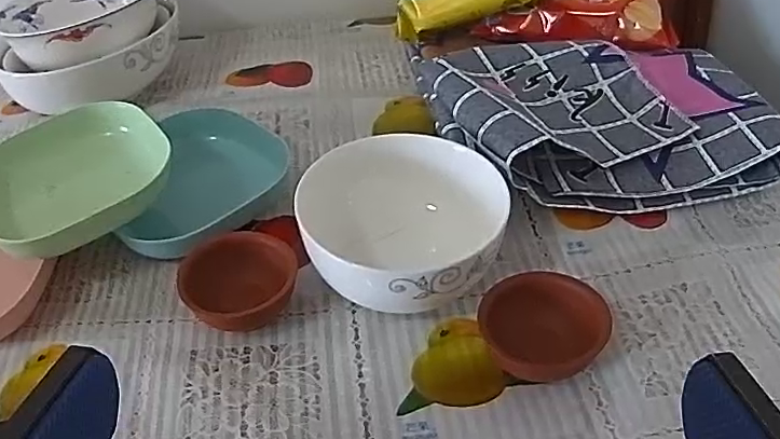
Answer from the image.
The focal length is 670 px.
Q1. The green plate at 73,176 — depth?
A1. ~17.5 inches

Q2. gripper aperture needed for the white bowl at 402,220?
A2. ~4.7 inches

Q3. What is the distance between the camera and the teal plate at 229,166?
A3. ~19.6 inches

